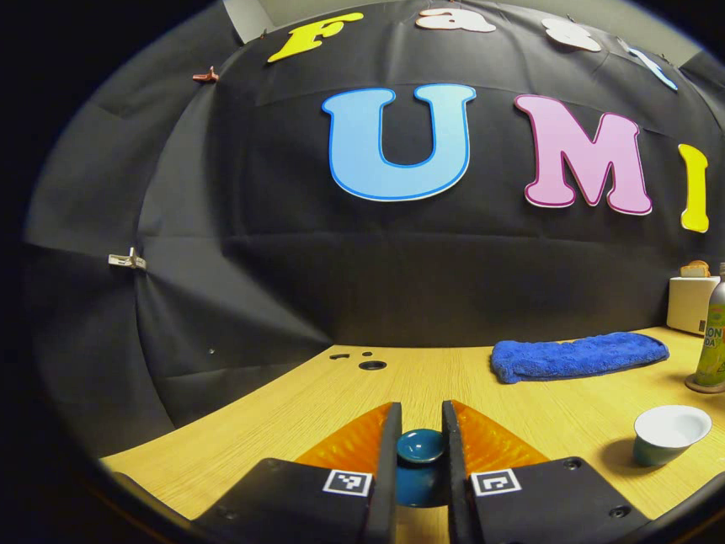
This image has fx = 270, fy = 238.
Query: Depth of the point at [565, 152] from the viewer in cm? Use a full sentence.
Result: The camera is separated from the point at [565, 152] by 40.2 cm.
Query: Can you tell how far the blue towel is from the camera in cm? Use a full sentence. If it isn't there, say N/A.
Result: From the viewpoint of this photo, the blue towel is 33.8 cm away.
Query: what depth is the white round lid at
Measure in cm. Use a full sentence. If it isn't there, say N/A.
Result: N/A
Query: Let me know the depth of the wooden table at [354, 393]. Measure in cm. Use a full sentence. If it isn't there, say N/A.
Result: The range from the camera to the wooden table at [354, 393] is 36.6 cm.
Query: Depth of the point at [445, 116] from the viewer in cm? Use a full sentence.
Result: In this image, the depth of the point at [445, 116] is roughly 46.0 cm.
